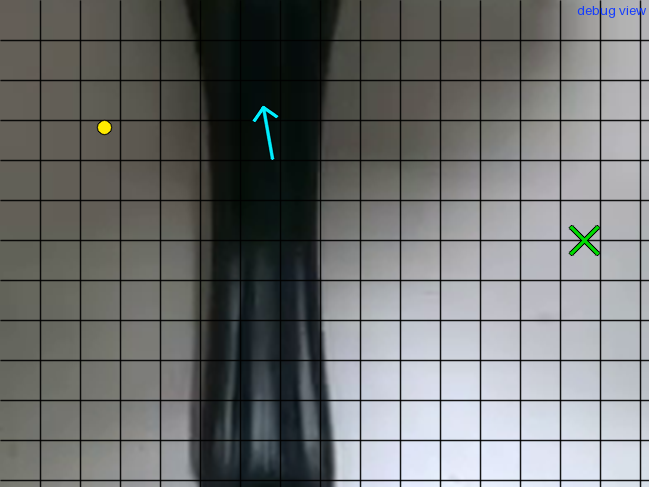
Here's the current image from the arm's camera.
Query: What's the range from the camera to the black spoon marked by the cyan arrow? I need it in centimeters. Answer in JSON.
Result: {"result_cm": 16.6}
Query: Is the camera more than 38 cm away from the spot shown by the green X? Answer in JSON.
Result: {"result": false}
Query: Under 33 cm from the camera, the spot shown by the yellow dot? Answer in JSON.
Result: {"result": true}
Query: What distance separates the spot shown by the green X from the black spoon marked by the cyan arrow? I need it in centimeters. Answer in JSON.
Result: {"result_cm": 6.8}
